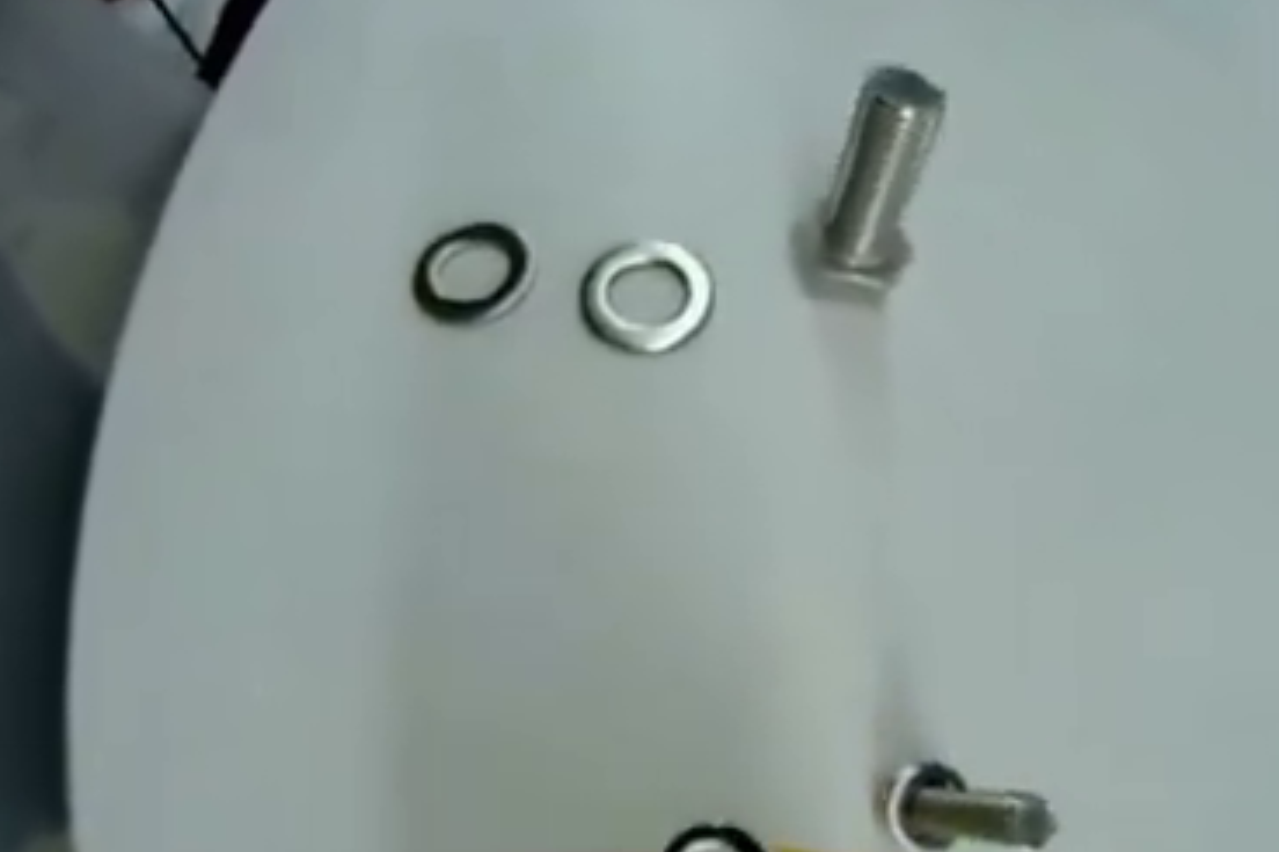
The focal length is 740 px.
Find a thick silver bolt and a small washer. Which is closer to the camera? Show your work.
Thick silver bolt: pixel (898, 106), depth ~ 13.2 cm
Small washer: pixel (644, 339), depth ~ 18.4 cm
Depths: 13.2 < 18.4
Answer: thick silver bolt
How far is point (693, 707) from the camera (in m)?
0.16
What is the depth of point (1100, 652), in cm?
16.4
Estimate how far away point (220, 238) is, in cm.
19.7
